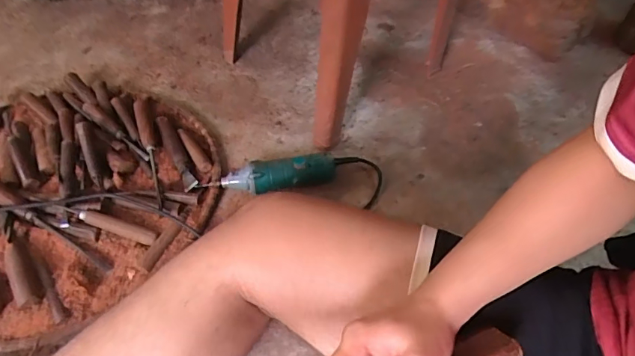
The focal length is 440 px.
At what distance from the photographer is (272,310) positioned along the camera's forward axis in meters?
0.466

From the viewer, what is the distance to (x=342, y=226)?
1.521ft

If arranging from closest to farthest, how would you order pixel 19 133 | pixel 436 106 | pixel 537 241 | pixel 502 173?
pixel 537 241 < pixel 19 133 < pixel 502 173 < pixel 436 106

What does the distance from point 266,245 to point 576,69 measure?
865mm

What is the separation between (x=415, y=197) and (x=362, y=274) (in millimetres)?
328

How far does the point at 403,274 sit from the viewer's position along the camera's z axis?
43.3cm

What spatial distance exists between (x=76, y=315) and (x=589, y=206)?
58.7 centimetres

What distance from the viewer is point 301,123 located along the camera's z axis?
2.694ft

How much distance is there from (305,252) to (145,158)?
1.254ft

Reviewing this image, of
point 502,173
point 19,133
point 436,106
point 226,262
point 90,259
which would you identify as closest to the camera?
point 226,262

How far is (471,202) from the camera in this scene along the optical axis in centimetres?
72.4

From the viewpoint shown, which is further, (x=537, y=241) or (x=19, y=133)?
(x=19, y=133)

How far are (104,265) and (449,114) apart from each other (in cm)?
67.3

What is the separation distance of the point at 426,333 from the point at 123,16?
2.837 feet

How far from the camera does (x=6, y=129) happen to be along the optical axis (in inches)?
27.20

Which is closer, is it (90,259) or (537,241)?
(537,241)

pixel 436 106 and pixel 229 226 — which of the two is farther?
pixel 436 106

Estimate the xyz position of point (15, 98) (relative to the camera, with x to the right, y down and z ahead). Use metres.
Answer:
(-0.535, -0.141, 0.774)

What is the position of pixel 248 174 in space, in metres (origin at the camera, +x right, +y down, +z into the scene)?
(-0.108, -0.005, 0.685)

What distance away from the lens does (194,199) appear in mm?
669

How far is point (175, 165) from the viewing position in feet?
2.331

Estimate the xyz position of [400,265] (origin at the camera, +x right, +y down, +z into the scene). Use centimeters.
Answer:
(8.3, 8.8, 43.8)

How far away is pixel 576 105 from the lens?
90.7cm
